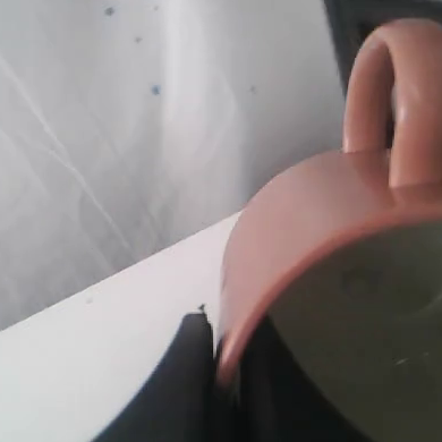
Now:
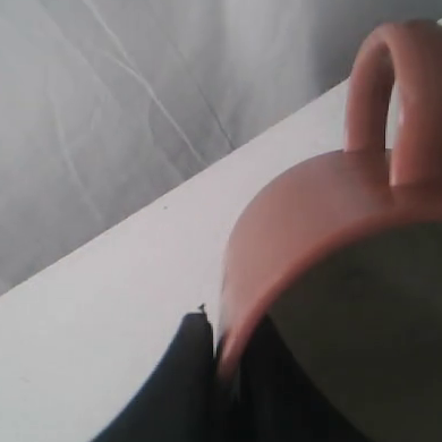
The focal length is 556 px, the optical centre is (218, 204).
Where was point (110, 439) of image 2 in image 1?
on the gripper
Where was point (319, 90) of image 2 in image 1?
[246, 193]
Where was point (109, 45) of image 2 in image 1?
[47, 137]
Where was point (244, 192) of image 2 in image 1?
[165, 294]
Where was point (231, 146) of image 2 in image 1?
[158, 239]
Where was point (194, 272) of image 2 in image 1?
[107, 377]
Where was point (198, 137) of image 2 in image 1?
[127, 228]
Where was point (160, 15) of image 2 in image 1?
[100, 114]
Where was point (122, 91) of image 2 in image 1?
[55, 180]
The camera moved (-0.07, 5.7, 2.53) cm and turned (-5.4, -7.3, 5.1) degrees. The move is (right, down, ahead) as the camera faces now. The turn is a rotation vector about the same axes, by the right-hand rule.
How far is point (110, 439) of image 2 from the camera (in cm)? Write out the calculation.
Match in image 1: it moves with the camera, so can't triangulate
Depth by eye: about 7.2 cm
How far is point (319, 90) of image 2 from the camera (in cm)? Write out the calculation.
Match in image 1: (246, 193)
Lens distortion: small
Without the rotation = (246, 193) rotated by (5.4, 7.3, -5.1) degrees = (315, 134)
Disparity in y = 134 - 90 = 44 px
Pixels from centre = 134 - 204 = -70 px
Depth = (focal length * move down - pixels from centre * move ahead) / disparity = (556 * 5.7 - (-70) * 2.53) / 44 = (3169.2 - (-177.1)) / 44 = 3346.3 / 44 = 76.1 cm
